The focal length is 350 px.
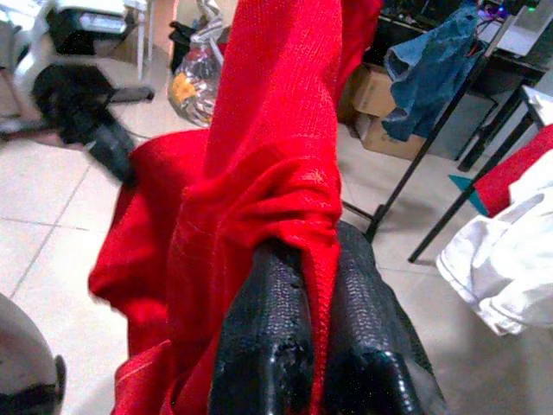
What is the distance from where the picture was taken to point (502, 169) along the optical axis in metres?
0.644

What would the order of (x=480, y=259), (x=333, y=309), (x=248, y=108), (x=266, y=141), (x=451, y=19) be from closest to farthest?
1. (x=333, y=309)
2. (x=266, y=141)
3. (x=248, y=108)
4. (x=480, y=259)
5. (x=451, y=19)

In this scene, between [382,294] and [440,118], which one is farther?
[440,118]

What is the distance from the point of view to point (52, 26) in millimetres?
228

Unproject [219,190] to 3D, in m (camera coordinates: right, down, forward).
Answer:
(-0.019, -0.005, 0.115)

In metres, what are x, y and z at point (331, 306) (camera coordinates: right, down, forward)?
(0.010, 0.018, 0.064)

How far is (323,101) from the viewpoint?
0.093 m

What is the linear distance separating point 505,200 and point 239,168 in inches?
24.45

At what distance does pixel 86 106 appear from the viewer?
0.838 feet

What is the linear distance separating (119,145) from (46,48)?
0.266ft

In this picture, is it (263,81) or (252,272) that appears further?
(263,81)

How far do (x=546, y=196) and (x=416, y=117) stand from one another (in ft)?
2.575

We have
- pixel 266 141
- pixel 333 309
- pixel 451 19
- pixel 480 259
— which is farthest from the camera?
pixel 451 19

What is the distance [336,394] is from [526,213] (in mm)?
448

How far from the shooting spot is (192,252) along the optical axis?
0.457 ft

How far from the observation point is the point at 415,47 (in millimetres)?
906

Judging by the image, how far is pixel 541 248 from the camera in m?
0.397

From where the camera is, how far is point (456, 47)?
95.9 cm

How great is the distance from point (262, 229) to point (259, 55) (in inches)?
2.42

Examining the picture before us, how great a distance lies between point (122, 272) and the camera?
0.839 ft

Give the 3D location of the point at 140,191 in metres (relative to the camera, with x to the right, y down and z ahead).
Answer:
(-0.094, -0.011, 0.239)

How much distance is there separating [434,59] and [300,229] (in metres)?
1.093
